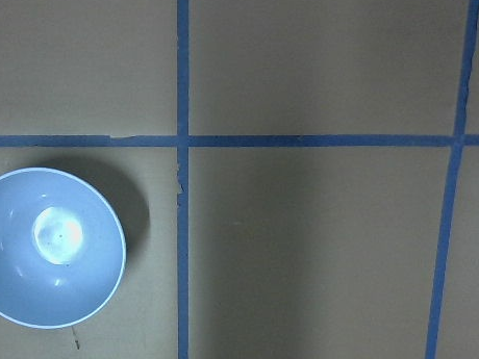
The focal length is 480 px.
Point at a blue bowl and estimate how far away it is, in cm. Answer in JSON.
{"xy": [43, 238], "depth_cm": 44.5}
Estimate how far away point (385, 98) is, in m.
0.414
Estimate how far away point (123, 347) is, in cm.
47.0
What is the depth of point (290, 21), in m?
0.401
